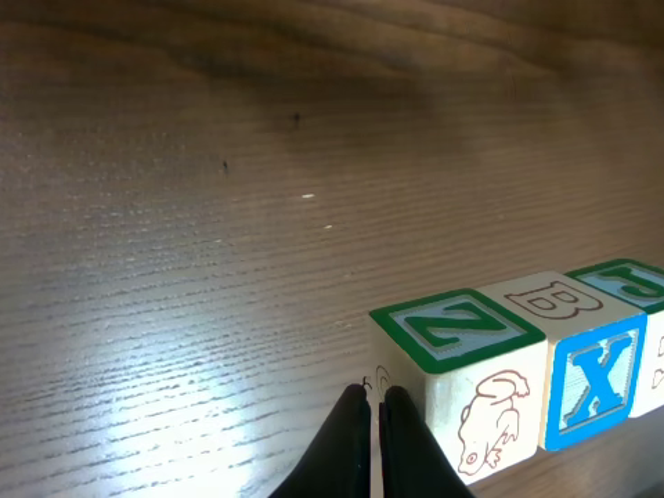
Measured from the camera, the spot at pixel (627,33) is 0.26 m away.
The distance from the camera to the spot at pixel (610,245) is 0.29 m.
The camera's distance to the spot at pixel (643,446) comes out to 0.35 m.
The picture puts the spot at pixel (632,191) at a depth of 0.29 m.
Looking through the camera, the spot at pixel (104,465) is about 0.20 m away.
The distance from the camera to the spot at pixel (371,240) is 0.22 m.
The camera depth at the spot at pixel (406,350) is 0.09 m.
